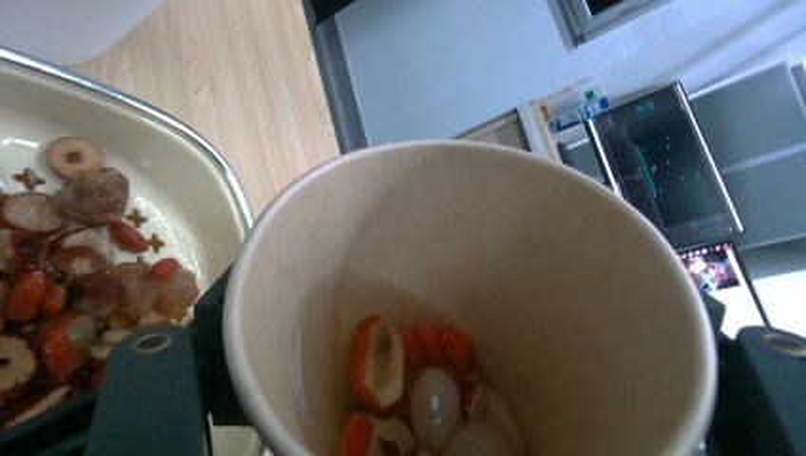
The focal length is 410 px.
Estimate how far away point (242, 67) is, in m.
0.392
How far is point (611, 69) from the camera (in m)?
1.287
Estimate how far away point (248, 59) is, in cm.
40.2
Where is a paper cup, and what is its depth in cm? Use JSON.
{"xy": [476, 285], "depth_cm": 11.7}
